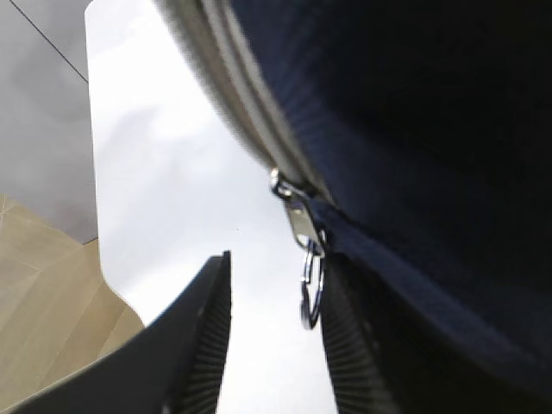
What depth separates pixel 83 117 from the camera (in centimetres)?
117.6

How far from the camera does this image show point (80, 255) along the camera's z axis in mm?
1503

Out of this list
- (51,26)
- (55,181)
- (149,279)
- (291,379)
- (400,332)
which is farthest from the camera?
(55,181)

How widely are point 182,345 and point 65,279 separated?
5.194 feet

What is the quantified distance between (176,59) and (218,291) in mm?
325

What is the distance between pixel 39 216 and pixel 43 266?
0.857 ft

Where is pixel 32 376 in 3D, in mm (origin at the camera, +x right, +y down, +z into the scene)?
(-729, 549, 1264)

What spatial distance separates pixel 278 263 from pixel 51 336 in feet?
4.53

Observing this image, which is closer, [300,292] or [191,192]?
[300,292]

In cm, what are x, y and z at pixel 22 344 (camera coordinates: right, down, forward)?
(-80.8, 48.5, 135.1)

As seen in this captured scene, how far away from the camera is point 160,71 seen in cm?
37.9

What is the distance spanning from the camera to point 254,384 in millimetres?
187

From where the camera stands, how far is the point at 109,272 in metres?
0.26

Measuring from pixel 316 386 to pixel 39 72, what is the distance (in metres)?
1.13

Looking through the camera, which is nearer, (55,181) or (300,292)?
(300,292)

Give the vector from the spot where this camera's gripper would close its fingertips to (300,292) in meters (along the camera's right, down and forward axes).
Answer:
(0.012, 0.023, 0.080)

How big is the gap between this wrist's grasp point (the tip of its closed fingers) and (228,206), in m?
0.14

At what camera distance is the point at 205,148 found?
296 millimetres

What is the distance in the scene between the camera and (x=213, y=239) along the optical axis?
9.61 inches

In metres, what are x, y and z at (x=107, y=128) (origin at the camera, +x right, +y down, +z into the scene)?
(-0.145, -0.053, 0.361)

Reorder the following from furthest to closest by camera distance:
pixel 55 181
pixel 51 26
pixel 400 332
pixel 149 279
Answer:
1. pixel 55 181
2. pixel 51 26
3. pixel 149 279
4. pixel 400 332

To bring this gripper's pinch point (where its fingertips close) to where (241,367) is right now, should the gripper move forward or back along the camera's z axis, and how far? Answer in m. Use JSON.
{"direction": "forward", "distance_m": 0.072}

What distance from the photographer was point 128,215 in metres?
0.28

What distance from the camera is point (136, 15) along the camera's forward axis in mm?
466

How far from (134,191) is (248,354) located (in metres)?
0.15

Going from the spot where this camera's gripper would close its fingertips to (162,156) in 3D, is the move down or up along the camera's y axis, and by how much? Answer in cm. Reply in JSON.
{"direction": "up", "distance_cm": 5.1}
